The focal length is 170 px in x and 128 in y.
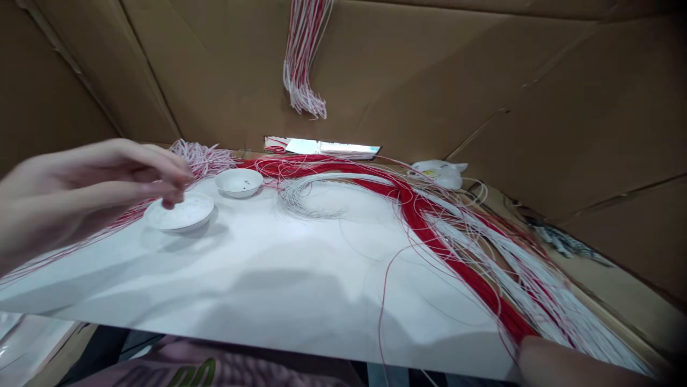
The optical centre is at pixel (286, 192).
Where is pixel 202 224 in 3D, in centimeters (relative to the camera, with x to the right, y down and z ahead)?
(-17.5, 8.8, 35.3)

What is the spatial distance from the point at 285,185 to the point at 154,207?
29.5 centimetres

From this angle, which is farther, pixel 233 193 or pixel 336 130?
pixel 336 130

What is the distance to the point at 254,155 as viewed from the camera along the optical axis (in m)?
0.603

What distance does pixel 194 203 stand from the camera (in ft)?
1.192

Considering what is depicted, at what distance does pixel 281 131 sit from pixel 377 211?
1.395 ft

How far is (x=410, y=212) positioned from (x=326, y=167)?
0.944 ft

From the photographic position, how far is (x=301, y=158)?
1.931 ft

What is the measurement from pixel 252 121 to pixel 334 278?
571 millimetres

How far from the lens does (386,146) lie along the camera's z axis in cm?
57.0

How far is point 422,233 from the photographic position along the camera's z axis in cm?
37.4

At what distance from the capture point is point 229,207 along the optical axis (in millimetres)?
400

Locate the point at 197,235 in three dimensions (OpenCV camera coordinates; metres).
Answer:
(-0.175, 0.111, 0.333)

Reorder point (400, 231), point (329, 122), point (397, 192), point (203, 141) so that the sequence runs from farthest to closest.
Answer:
point (203, 141) → point (329, 122) → point (397, 192) → point (400, 231)

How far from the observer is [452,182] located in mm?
500

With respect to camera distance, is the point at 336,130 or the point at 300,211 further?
the point at 336,130

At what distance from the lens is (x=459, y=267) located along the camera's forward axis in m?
0.314

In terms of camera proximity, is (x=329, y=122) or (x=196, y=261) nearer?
(x=196, y=261)

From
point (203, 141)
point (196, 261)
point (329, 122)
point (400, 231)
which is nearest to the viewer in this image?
point (196, 261)

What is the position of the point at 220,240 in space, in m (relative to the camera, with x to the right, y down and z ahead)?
(-0.127, 0.121, 0.327)

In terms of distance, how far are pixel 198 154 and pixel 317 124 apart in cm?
36.8

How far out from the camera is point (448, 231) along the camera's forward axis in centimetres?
37.6

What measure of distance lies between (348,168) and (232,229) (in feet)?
1.440
